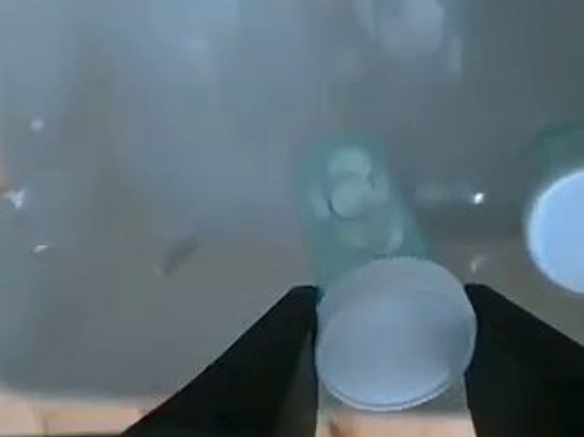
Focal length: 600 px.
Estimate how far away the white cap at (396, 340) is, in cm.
9.1
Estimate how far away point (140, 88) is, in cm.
19.6
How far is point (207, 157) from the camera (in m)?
0.20
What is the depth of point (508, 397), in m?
0.08
